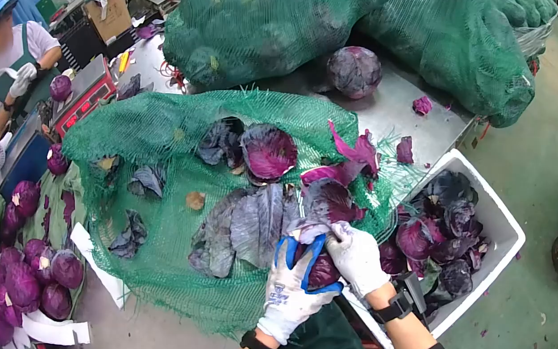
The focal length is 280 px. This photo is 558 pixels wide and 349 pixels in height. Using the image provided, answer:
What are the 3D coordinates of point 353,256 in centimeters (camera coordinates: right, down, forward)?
(10.2, 11.5, 36.2)

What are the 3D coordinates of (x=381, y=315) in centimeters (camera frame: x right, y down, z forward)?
(13.7, 20.0, 32.9)

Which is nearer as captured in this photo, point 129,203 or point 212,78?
point 129,203

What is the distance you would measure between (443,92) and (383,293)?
1.968 ft

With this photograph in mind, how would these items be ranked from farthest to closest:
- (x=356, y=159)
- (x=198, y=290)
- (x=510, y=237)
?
(x=510, y=237) > (x=356, y=159) > (x=198, y=290)

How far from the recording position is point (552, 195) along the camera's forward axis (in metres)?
1.157

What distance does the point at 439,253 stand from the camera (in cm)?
65.3

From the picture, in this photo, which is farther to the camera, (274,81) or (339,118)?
(274,81)

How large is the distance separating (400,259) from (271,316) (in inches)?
17.94

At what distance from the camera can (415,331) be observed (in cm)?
31.2

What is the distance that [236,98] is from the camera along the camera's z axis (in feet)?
1.894

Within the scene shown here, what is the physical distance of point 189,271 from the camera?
0.522 m

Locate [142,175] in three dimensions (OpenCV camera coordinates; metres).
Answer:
(-0.337, -0.002, 0.614)

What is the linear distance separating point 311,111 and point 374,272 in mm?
364

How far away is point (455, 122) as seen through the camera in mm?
597

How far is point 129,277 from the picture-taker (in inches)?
17.10

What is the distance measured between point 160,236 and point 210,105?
285 millimetres

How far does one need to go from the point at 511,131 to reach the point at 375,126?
1697 mm

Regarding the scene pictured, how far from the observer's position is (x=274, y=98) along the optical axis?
577 millimetres

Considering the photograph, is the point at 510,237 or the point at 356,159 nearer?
the point at 356,159

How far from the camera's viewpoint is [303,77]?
721 mm

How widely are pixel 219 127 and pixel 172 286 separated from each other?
34.6cm

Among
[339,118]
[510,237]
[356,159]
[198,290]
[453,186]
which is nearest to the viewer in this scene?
[198,290]
